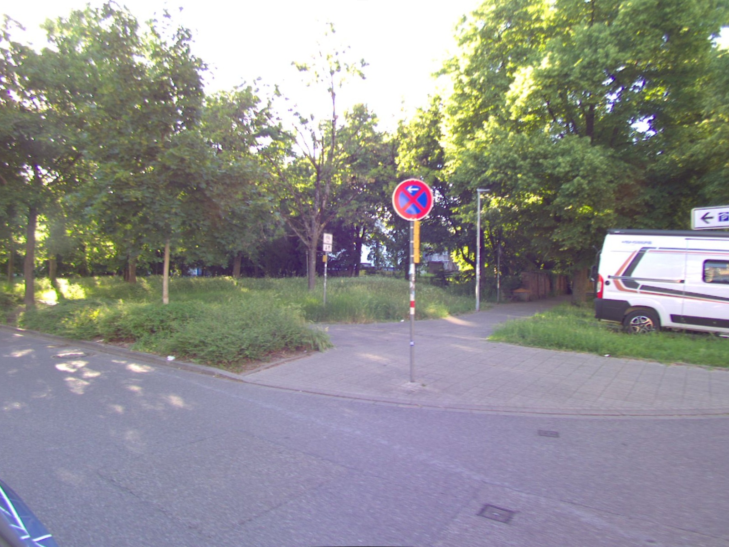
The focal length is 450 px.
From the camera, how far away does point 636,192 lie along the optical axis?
674 inches

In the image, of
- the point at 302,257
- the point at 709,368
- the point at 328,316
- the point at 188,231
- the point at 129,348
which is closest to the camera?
the point at 709,368

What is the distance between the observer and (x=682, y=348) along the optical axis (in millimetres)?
8500

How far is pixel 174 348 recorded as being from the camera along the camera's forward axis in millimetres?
8561

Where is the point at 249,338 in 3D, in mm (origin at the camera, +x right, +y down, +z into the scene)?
(-1994, 1112, 7935)

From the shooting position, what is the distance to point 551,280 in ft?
119

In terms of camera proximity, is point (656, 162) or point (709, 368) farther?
point (656, 162)

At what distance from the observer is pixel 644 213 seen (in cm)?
1736

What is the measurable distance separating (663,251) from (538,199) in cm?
786

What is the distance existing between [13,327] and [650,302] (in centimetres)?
1761

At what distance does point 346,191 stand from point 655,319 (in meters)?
24.0

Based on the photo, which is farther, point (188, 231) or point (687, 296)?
point (188, 231)

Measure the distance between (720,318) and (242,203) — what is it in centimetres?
1157

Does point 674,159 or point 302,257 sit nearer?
point 674,159

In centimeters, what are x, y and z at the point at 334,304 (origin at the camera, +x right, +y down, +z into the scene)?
(-95, 94, 1430)

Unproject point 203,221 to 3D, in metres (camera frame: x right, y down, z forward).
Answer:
(-3.93, -1.22, 11.09)

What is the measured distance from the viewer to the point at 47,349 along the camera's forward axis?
10.4 meters

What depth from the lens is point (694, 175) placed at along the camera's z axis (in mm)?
17126

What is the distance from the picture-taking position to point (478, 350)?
9165mm

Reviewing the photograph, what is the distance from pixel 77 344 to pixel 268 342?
5586 millimetres

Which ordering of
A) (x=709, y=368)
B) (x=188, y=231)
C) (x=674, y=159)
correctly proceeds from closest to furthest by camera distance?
(x=709, y=368) < (x=188, y=231) < (x=674, y=159)

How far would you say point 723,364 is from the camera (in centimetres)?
774

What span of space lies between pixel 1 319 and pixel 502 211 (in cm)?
1896
